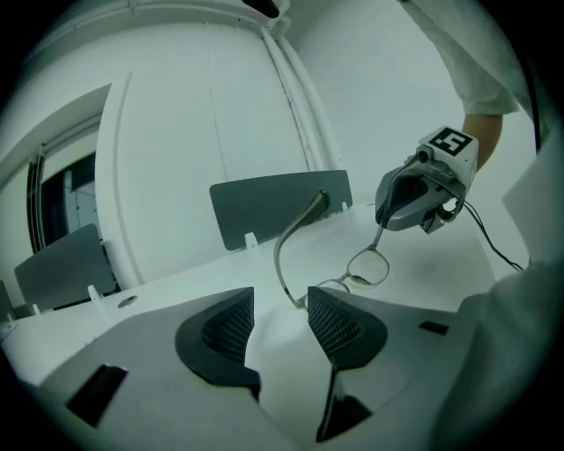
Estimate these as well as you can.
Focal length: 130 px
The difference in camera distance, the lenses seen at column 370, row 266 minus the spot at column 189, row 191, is -28.2cm.
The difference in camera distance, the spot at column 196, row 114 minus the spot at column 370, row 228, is 8.4cm.
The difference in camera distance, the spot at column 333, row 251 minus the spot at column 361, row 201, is -56.3cm.
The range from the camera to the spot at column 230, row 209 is 45.8cm.
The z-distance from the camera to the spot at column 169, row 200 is 44.8cm.
